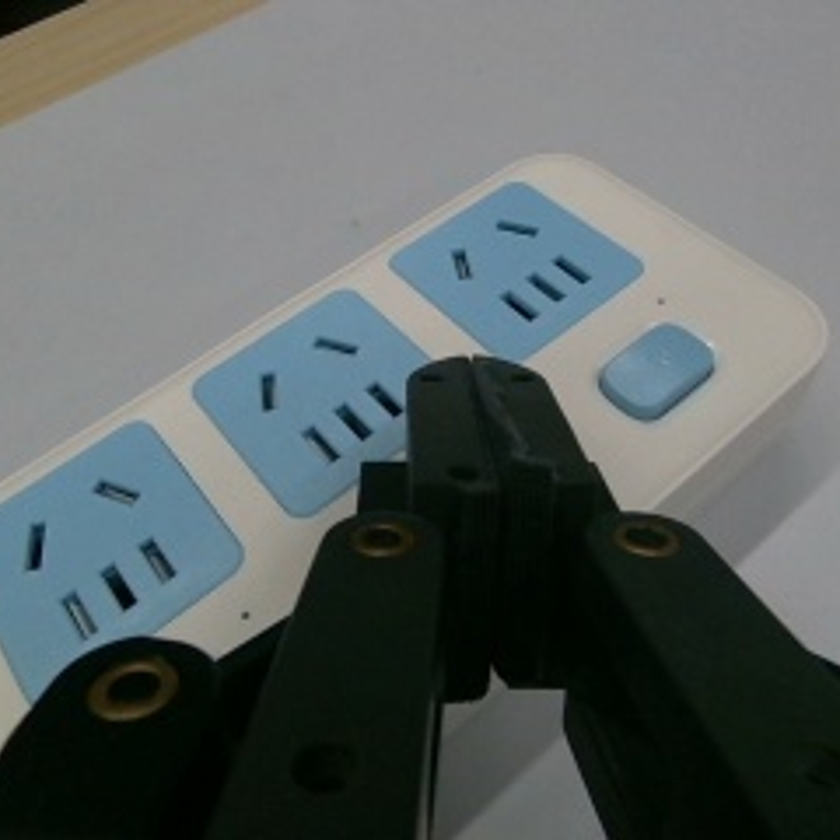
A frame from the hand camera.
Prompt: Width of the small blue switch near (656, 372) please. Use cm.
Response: 1.2 cm.

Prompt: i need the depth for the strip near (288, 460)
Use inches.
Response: 4.6 in.

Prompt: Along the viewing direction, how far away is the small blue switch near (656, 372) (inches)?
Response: 4.7 in.

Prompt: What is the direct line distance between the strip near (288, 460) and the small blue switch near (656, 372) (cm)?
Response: 5.9 cm.

